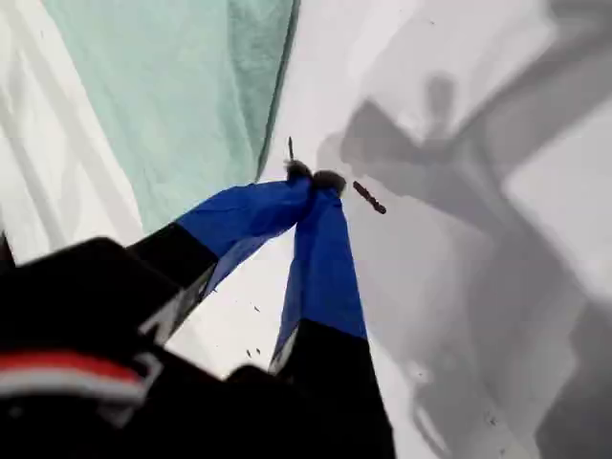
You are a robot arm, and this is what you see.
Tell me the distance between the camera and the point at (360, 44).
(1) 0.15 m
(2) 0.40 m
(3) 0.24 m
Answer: (1)
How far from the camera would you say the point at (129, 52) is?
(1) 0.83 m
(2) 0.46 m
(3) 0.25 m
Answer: (3)
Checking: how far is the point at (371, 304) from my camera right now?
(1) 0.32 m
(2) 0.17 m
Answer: (2)
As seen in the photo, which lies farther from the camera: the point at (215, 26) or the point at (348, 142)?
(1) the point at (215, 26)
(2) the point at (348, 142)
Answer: (1)
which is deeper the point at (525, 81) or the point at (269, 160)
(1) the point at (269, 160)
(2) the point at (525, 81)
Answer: (1)
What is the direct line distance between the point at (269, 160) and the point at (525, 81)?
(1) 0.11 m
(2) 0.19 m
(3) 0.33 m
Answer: (1)
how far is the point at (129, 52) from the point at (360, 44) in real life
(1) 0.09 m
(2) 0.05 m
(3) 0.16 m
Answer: (3)
